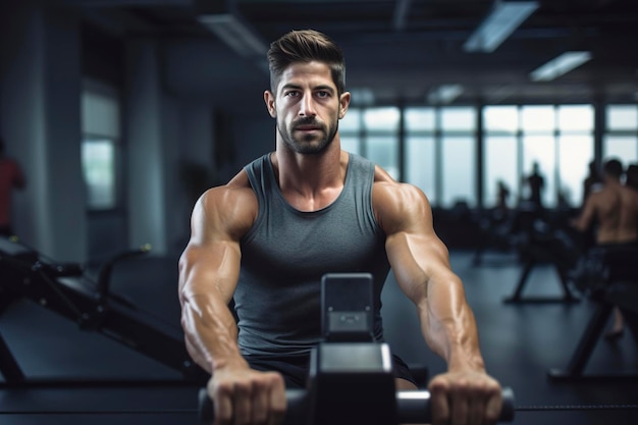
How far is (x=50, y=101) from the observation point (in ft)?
19.8

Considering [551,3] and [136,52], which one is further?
[136,52]

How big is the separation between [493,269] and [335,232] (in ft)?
21.1

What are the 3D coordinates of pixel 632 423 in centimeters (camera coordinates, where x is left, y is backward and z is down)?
(-110, -258, 74)

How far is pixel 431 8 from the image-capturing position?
7.81 metres

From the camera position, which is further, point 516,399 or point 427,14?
point 427,14

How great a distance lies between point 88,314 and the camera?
2.94m

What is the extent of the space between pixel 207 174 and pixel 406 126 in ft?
14.5

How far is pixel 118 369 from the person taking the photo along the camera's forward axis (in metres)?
3.41

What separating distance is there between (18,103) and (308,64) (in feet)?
17.2

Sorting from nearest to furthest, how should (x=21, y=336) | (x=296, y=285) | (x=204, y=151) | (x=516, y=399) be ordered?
(x=296, y=285) → (x=516, y=399) → (x=21, y=336) → (x=204, y=151)

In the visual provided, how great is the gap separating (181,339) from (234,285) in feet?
5.50

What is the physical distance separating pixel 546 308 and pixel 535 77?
4.21 metres

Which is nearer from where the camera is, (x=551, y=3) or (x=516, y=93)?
(x=551, y=3)

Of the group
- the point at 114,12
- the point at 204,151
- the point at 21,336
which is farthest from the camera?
the point at 204,151

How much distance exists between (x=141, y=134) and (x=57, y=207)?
2513 mm

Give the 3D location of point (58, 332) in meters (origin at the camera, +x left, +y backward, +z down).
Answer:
(1.51, -4.27, 0.70)

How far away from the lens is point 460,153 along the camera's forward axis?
1345 centimetres

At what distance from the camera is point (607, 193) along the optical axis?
13.6 ft

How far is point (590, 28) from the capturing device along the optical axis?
314 inches

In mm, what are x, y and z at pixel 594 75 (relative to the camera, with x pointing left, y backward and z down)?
(-3217, -8602, -1594)

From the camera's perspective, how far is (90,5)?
243 inches

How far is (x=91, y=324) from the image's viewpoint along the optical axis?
293 cm
